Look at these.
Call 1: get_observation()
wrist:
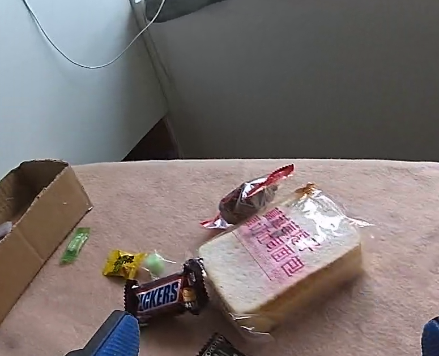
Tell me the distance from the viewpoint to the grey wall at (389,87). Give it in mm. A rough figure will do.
653 millimeters
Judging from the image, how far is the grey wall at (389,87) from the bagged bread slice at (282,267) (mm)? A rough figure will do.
601 millimeters
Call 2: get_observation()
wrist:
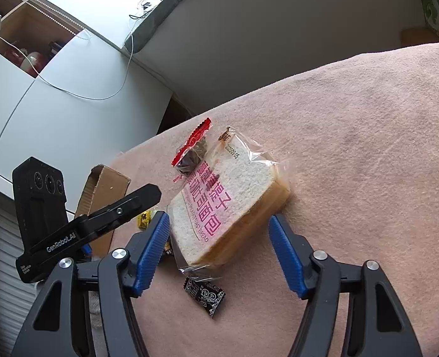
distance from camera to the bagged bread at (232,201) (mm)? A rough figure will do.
130 millimeters
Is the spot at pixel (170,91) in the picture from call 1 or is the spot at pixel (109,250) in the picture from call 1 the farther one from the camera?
The spot at pixel (170,91) in the picture from call 1
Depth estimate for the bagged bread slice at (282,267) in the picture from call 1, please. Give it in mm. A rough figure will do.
204 millimeters
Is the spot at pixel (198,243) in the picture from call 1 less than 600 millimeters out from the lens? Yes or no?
Yes
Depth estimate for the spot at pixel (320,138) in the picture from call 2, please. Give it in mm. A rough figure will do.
142 millimeters
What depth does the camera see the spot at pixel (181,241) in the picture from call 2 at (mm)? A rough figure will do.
155 millimeters
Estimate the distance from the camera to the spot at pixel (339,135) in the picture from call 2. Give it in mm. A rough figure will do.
131 millimeters
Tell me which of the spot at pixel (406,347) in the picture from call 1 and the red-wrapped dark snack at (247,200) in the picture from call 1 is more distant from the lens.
The red-wrapped dark snack at (247,200) in the picture from call 1
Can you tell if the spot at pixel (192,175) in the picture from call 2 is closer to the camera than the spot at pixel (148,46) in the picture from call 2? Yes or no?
Yes
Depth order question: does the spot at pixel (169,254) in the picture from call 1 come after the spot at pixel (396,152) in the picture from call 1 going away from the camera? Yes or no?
No
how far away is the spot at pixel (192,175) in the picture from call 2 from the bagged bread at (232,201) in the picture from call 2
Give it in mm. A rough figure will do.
60 millimeters
